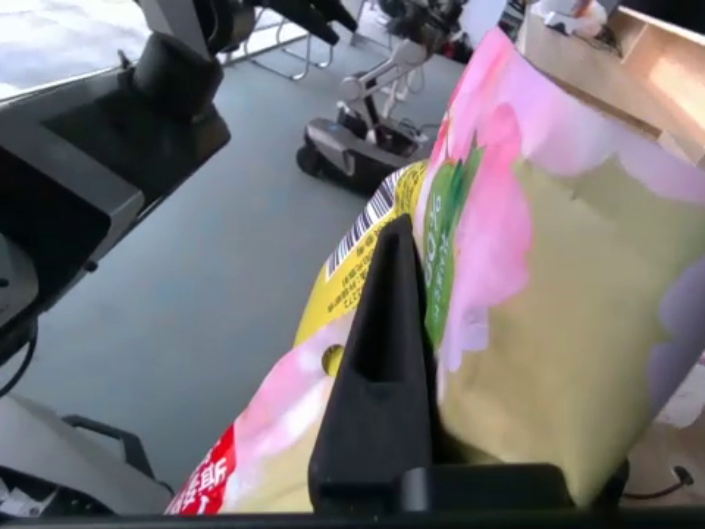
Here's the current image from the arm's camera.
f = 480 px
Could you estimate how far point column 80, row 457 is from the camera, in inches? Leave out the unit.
34.2

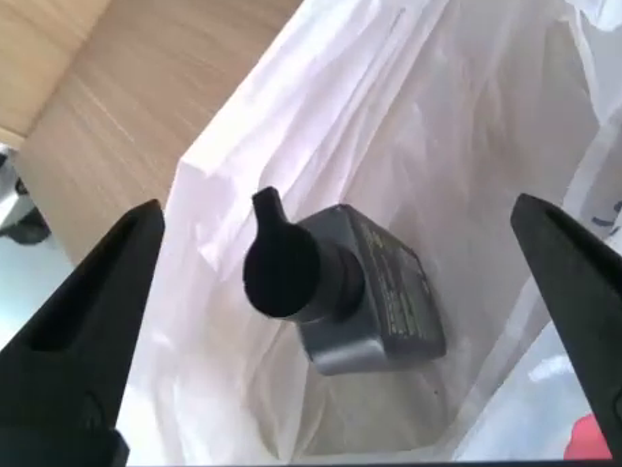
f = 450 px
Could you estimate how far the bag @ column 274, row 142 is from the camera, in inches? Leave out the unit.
8.8

